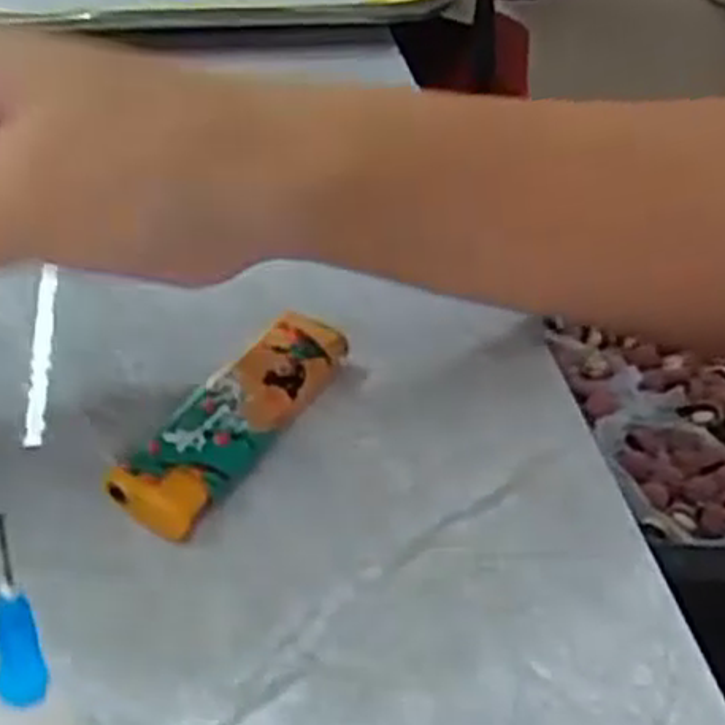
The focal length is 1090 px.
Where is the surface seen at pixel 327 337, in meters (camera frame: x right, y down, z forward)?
(-0.010, -0.007, 0.292)

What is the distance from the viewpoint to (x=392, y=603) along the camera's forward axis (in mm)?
240

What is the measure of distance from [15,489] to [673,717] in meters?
0.148

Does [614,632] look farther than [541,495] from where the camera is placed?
No

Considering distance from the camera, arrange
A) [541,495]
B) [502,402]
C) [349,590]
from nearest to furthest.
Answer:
[349,590] < [541,495] < [502,402]

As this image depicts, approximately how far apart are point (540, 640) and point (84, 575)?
9.7 centimetres

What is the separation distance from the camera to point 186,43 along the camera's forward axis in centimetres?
44.4

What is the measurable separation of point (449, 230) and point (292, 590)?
9.0 centimetres

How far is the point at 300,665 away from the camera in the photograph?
225mm

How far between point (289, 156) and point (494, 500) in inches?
3.86

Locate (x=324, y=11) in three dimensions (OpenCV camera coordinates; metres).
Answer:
(-0.016, -0.149, 0.452)

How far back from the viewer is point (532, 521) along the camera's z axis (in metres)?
0.264

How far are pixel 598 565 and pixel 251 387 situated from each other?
9.0 centimetres

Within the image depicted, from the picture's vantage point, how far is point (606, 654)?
238 millimetres

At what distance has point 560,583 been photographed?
0.821 feet

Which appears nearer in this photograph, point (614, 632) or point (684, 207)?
point (614, 632)

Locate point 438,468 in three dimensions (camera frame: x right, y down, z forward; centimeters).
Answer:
(1.8, 2.6, 27.4)

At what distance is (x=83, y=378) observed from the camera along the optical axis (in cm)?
27.9

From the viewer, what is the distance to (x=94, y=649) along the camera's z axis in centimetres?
22.0

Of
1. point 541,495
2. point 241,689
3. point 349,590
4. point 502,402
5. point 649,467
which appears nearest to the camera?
point 241,689

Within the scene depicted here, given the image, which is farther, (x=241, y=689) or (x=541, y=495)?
(x=541, y=495)

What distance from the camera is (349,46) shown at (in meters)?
0.466

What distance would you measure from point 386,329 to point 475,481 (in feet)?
0.187
